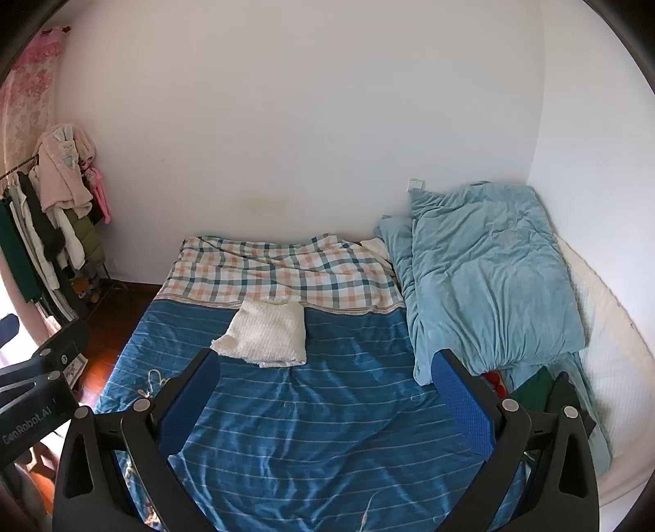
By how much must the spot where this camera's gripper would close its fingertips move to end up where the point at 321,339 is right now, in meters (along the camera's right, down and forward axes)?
(-0.019, 0.184, 0.744)

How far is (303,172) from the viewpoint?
1.133 m

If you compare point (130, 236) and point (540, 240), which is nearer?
point (540, 240)

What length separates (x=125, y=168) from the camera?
1038 millimetres

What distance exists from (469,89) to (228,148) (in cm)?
121.7

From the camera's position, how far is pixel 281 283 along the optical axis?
1101 millimetres

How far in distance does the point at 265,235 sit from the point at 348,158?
0.611 metres

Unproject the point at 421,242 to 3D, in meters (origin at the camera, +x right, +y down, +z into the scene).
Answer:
(0.420, -0.155, 1.052)

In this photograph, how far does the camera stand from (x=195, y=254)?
120.8 cm

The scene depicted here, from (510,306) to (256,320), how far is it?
90.5 cm

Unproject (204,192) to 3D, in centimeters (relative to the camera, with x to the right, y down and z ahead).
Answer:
(-66.1, -45.7, 118.9)

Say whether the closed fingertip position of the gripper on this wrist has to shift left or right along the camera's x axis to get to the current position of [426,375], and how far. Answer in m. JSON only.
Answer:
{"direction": "right", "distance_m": 0.313}

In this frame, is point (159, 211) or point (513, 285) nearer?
point (513, 285)

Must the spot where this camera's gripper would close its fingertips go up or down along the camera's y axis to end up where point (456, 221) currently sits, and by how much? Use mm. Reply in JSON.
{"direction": "up", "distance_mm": 297}

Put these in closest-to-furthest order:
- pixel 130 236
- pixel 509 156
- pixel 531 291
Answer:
pixel 531 291
pixel 509 156
pixel 130 236

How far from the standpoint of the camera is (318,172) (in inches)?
44.52

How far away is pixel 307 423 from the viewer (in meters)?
0.626

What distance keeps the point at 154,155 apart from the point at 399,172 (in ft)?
4.305

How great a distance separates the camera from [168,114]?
2.904 ft

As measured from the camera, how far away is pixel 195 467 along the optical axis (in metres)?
0.462

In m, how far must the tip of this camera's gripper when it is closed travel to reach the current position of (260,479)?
0.622

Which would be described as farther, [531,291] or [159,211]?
[159,211]

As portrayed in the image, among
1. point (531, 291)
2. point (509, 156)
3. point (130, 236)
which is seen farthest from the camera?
point (130, 236)

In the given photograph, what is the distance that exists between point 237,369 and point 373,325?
0.518m

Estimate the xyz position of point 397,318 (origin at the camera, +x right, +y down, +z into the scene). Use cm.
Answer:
(27.8, 16.3, 94.7)

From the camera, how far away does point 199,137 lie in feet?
3.253

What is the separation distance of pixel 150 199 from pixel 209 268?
0.648m
